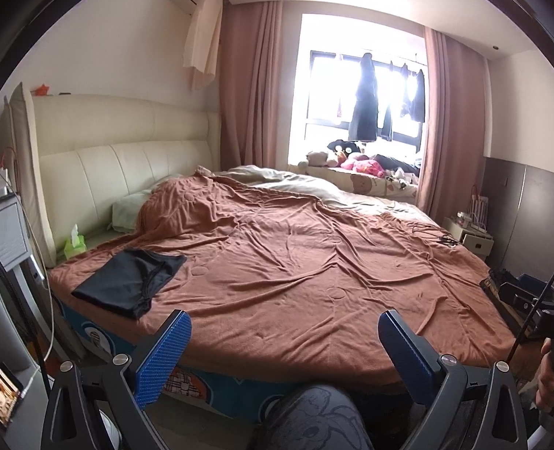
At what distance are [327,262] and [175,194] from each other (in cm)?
67.9

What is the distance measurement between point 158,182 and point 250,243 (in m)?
0.747

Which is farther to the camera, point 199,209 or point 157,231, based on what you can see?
point 199,209

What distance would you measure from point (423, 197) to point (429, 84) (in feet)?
3.542

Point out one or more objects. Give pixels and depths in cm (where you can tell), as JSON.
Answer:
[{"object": "brown blanket", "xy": [299, 269], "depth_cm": 67.9}, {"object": "green tissue box", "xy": [74, 243]}, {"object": "cream headboard", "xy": [127, 159], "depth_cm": 92.7}, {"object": "folded black garment", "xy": [129, 280], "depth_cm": 50.9}]

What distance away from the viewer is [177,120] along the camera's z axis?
1.351 metres

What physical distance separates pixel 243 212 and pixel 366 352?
85.7 centimetres

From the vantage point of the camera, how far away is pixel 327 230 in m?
0.984

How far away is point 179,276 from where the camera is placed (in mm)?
577

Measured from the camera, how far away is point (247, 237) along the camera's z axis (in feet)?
2.899

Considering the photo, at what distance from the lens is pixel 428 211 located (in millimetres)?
1690

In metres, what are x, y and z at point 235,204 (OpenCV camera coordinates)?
(-0.219, -0.108, 1.173)

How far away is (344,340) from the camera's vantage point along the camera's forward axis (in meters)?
0.403

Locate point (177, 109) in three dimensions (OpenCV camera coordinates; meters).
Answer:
(-0.711, -0.844, 1.357)

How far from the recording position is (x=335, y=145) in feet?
7.819

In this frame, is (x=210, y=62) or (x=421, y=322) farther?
(x=210, y=62)

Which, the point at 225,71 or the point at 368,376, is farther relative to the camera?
the point at 225,71

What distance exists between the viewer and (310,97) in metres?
2.464
